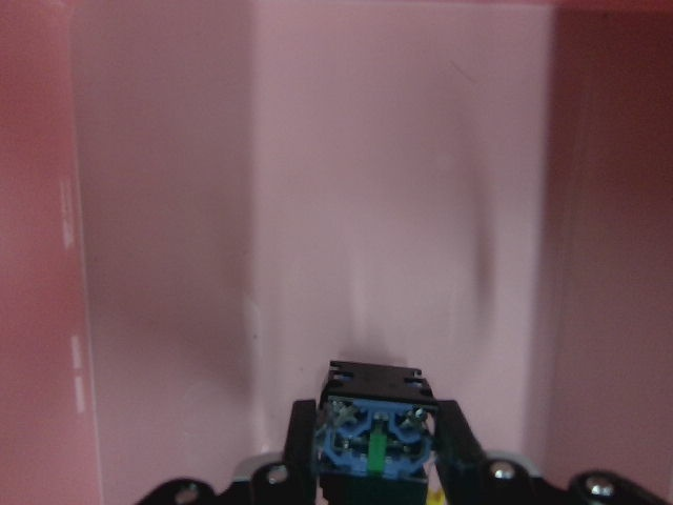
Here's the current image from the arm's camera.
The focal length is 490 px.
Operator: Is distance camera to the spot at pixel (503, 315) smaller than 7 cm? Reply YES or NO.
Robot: NO
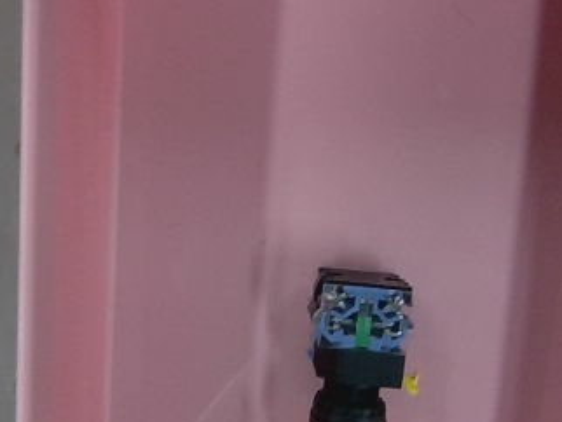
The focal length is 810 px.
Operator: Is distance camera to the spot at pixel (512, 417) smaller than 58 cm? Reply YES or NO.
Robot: YES
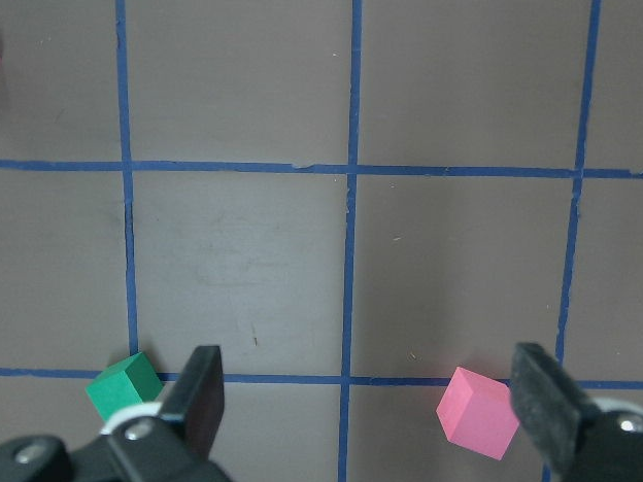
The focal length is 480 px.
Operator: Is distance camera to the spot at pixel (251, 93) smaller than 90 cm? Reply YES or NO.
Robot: YES
